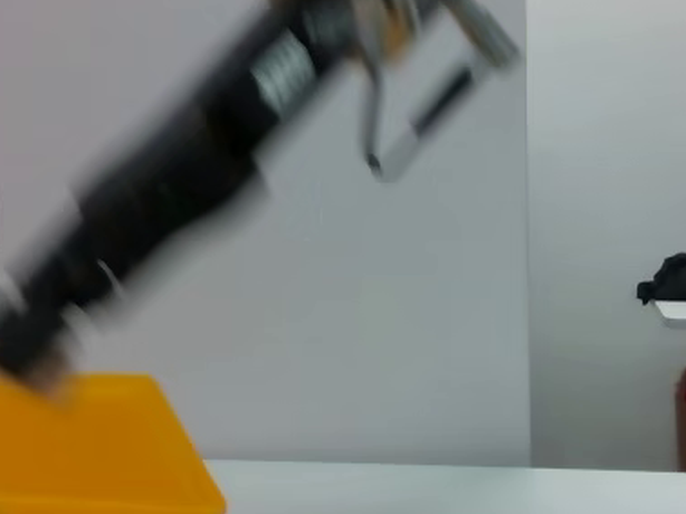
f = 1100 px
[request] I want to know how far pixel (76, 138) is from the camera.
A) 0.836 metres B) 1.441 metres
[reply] A)
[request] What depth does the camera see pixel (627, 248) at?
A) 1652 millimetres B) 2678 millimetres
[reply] B)
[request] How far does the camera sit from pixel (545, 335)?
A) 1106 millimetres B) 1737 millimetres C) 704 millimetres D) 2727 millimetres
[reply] D)
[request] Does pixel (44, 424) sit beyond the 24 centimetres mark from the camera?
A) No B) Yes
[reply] B)
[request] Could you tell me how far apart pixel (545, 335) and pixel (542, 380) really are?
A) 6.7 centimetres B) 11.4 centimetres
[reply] B)
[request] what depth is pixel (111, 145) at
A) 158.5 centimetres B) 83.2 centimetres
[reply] B)
